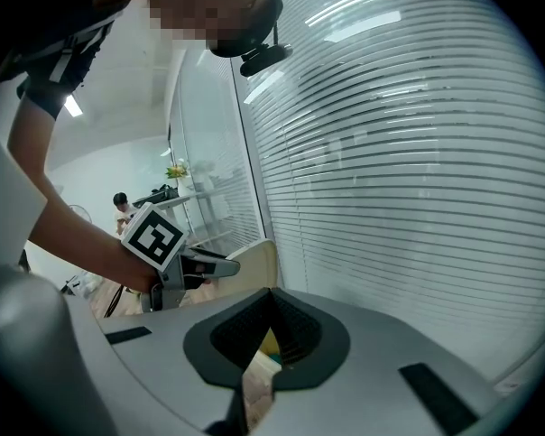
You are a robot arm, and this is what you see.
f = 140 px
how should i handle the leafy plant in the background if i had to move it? lift it gently from the base
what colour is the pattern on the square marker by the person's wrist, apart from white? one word black
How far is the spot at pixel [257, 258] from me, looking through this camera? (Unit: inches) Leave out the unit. 12.1
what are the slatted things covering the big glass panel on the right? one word blinds
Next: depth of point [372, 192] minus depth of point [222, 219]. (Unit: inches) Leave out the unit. -24.5
